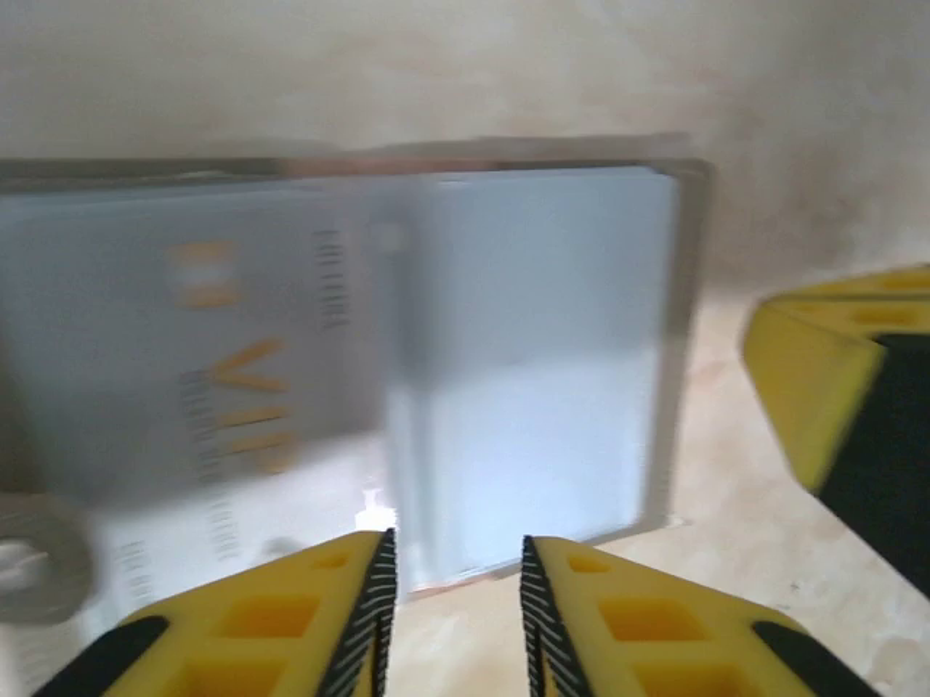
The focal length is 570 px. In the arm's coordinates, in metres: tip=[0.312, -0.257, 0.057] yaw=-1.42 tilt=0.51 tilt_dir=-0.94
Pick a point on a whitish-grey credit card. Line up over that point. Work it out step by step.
Whitish-grey credit card: pixel (175, 363)
Where the gripper would land: (382, 470)
Offset right in the picture ≈ -0.040 m
Offset up in the picture ≈ 0.028 m
Picture right, in the arm's axes = (cos(yaw), sin(yaw)) = (cos(-1.42), sin(-1.42)) = (0.150, -0.989)
Picture up, in the arm's axes = (-sin(yaw), cos(yaw)) = (0.989, 0.150)
Move = offset right · picture right + offset up · picture up = -0.040 · (0.150, -0.989) + 0.028 · (0.989, 0.150) = (0.022, 0.044) m
Goal = tip + move = (0.312, -0.257) + (0.022, 0.044) = (0.334, -0.213) m
Distance to move = √(0.022² + 0.044²) = 0.049 m
Lined up already (within 0.02 m)? 0.049 ≥ 0.02, so no
